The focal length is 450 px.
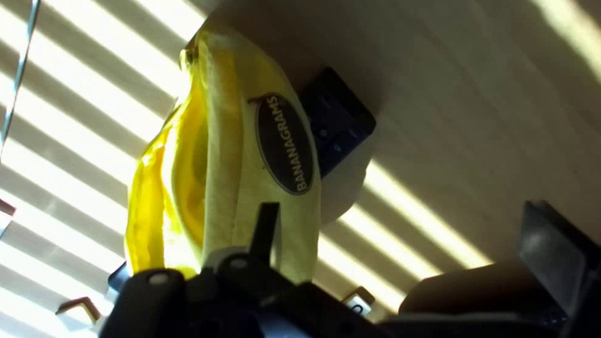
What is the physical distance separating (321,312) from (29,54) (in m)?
0.229

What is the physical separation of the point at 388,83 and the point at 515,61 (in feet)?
0.260

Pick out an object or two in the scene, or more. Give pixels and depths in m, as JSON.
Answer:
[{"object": "bag", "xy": [230, 165], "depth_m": 0.189}]

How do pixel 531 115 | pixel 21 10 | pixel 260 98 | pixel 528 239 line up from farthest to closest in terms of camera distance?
pixel 531 115
pixel 21 10
pixel 260 98
pixel 528 239

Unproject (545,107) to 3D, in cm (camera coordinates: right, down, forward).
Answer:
(15.6, -3.9, 27.8)

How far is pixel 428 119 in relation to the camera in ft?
0.900

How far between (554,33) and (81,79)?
27.3 centimetres

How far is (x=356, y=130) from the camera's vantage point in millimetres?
255

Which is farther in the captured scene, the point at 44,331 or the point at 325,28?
the point at 44,331

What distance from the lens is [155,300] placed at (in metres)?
0.100

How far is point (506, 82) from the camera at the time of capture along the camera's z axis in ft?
0.884

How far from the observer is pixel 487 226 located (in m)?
0.309

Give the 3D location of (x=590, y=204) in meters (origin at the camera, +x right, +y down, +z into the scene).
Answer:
(0.206, 0.025, 0.310)

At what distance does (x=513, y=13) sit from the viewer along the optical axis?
254mm

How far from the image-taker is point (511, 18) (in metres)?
0.255

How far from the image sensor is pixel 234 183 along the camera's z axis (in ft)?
0.615

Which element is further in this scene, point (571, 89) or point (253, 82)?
point (571, 89)

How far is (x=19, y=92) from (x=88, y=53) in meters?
0.044
